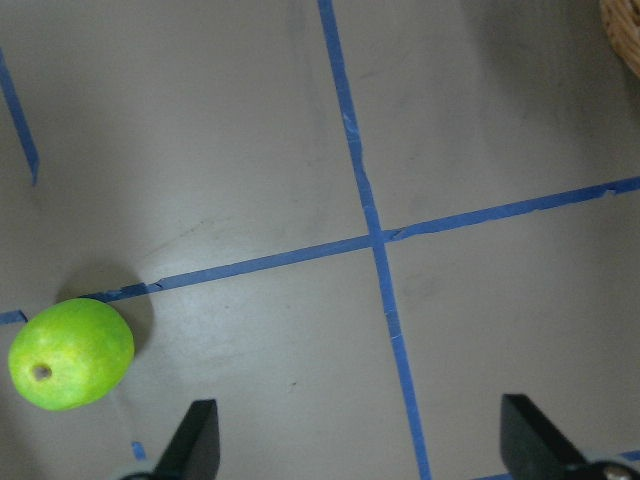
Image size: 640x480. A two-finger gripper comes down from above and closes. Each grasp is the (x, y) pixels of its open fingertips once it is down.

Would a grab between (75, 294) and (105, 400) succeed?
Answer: Yes

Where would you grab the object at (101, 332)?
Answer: [[32, 308], [118, 391]]

